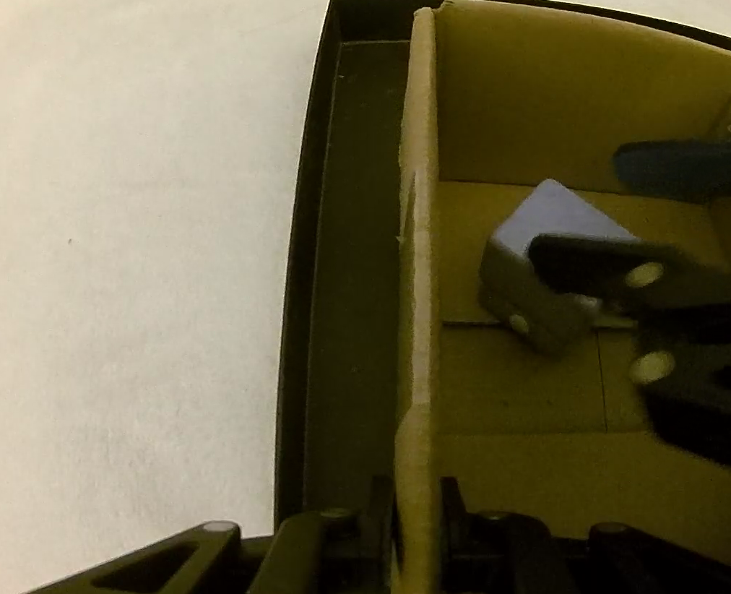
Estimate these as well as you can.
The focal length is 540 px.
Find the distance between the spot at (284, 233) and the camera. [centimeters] Approximately 23.4 centimeters.
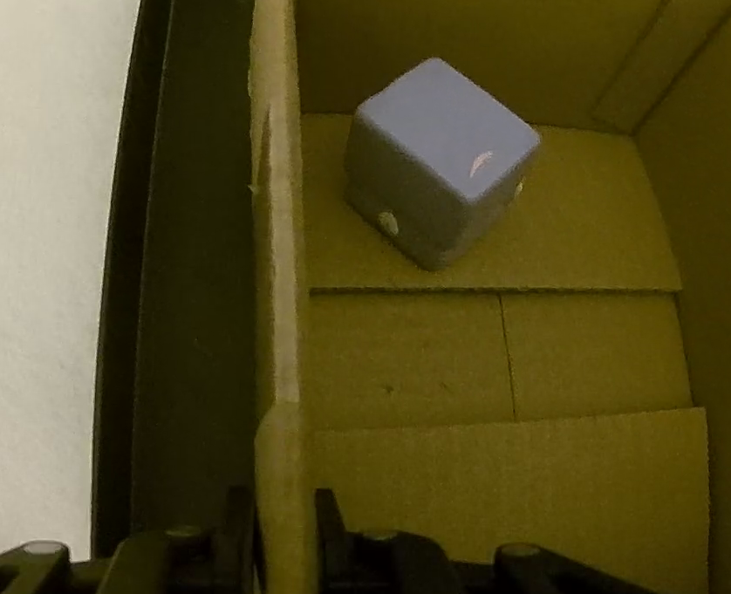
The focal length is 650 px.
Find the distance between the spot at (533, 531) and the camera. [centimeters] Approximately 18.5 centimeters.
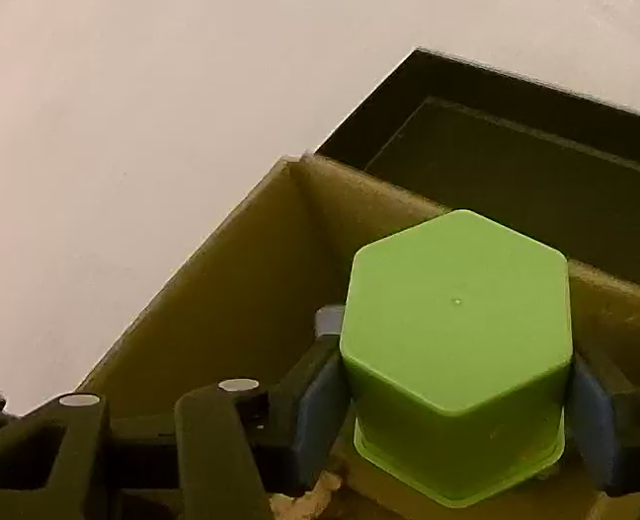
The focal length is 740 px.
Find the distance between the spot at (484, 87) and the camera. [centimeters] Approximately 36.2 centimeters.
